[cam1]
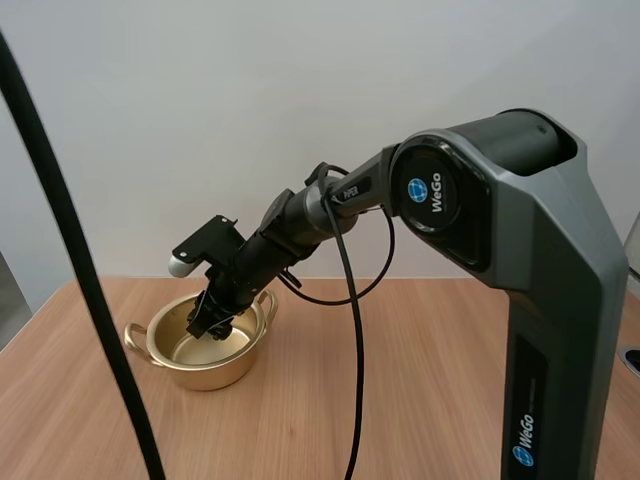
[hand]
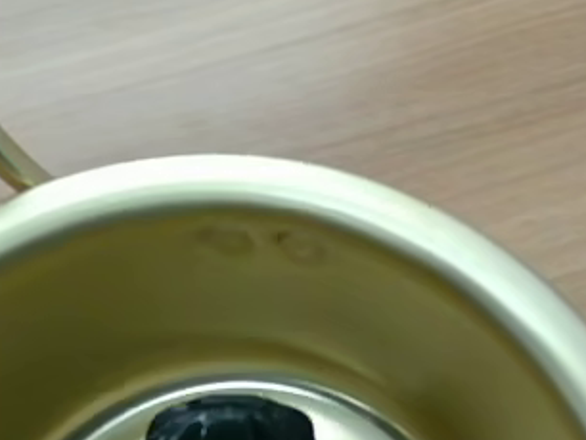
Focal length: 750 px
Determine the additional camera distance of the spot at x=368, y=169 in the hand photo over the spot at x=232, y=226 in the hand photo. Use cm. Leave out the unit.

8.2

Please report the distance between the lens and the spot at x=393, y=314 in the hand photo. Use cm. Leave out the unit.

14.9

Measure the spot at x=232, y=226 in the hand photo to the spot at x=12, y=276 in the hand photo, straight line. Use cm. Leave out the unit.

4.3

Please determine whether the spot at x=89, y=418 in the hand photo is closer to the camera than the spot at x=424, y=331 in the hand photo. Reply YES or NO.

NO

